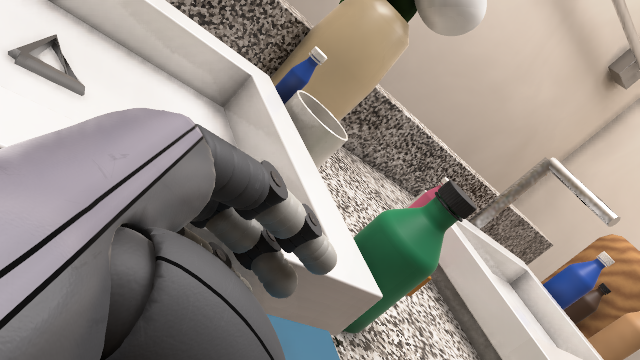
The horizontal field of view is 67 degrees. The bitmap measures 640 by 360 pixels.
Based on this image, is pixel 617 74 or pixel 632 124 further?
pixel 632 124

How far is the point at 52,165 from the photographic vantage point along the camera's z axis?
71 millimetres

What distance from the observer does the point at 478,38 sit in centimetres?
133.1

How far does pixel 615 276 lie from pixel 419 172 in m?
0.568

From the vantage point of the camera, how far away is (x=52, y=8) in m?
0.400

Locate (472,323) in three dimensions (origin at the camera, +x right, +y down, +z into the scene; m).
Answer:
(0.216, 0.203, 0.684)

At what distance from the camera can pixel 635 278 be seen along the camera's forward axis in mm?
1157

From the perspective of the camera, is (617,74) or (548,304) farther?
(617,74)

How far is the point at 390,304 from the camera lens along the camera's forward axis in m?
0.427

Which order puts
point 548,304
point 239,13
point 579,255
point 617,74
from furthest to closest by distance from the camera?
1. point 617,74
2. point 579,255
3. point 548,304
4. point 239,13

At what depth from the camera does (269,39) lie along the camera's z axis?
29.69 inches

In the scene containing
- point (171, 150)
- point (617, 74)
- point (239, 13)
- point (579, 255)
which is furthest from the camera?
point (617, 74)

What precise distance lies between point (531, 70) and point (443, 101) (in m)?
0.300

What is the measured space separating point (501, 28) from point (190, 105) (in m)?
1.125

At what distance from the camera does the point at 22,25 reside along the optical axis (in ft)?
1.138

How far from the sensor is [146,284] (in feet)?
0.241

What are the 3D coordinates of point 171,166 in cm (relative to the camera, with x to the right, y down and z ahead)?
(-3.0, -0.3, 9.9)

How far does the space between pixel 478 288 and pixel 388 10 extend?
0.422 metres

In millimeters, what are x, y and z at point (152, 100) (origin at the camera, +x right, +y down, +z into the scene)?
(-144, -68, 414)

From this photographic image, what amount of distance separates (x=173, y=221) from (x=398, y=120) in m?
0.888

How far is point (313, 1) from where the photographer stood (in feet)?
3.613

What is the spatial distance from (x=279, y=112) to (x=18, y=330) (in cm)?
44.2

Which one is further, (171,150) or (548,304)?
(548,304)
